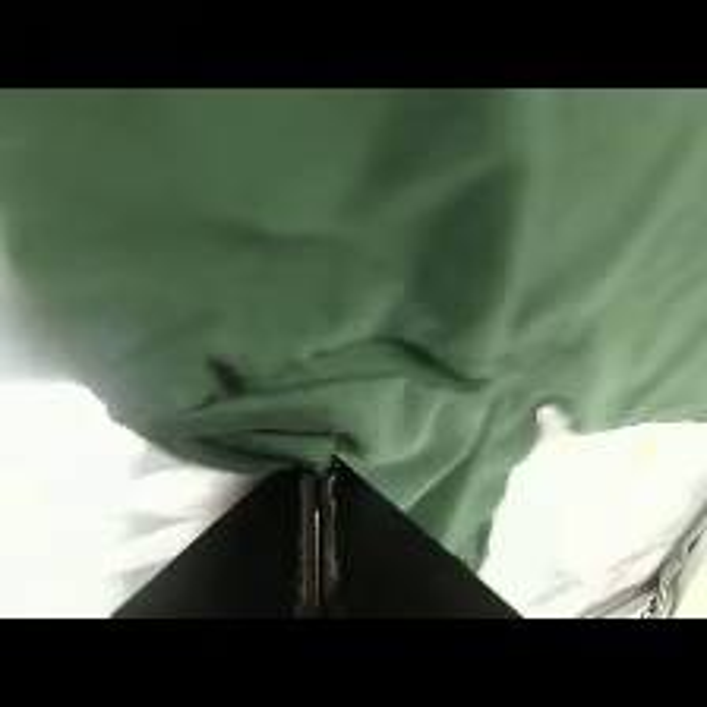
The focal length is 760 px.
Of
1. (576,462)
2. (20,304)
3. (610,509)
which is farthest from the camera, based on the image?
(610,509)

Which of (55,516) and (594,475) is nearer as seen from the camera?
(55,516)

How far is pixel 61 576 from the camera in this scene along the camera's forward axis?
6.91 inches

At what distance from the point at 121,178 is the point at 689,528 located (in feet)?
2.31

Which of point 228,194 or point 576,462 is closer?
point 228,194

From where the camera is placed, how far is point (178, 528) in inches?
7.63

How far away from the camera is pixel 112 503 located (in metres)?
0.17

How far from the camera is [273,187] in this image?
15.2 centimetres

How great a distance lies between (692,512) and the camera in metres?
0.66

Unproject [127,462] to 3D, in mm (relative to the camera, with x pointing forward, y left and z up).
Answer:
(169, 45, -21)

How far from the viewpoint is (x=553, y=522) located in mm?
419

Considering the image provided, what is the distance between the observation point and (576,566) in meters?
0.51

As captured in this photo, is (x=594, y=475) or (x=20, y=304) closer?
(x=20, y=304)

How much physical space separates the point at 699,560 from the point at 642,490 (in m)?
0.33

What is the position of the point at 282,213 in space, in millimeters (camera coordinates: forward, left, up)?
(157, 10, 32)

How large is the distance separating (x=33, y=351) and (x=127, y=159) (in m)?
0.04

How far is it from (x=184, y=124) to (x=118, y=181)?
15 mm

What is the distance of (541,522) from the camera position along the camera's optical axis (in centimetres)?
40.4

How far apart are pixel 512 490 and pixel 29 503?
0.802 feet

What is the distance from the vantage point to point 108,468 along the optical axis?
0.543 ft

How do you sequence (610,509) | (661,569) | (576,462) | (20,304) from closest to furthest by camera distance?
1. (20,304)
2. (576,462)
3. (610,509)
4. (661,569)

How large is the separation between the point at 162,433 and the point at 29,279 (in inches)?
2.06

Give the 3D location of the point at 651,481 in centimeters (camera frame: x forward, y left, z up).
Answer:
(51.0, -21.7, -7.8)
